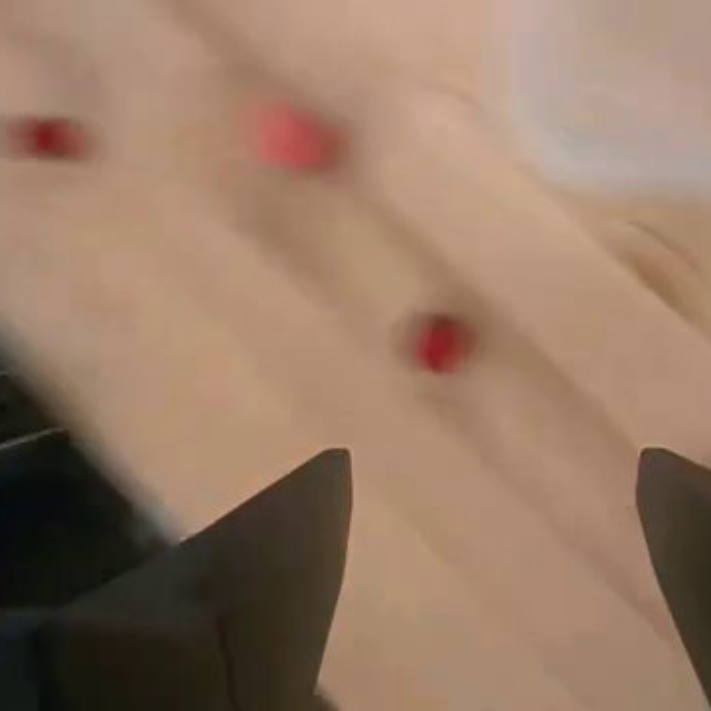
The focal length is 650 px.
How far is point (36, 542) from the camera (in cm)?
32.6
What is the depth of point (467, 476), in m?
0.26
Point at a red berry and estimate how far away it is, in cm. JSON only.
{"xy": [445, 336], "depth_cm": 24.1}
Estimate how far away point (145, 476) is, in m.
0.32
